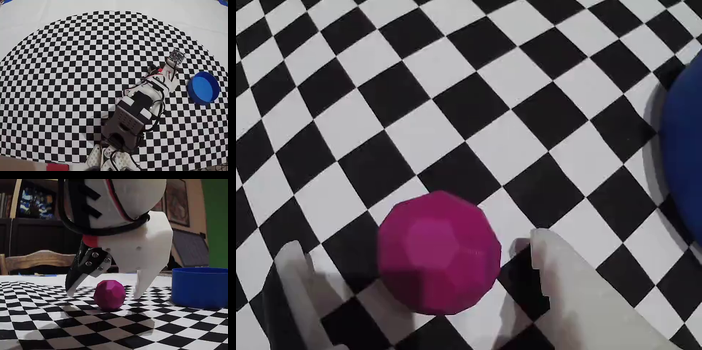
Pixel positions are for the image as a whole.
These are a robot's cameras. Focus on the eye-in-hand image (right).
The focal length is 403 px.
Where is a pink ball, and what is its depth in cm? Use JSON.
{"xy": [440, 251], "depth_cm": 9.2}
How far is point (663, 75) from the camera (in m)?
0.15
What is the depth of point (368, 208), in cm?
12.4
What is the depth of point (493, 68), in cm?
14.6
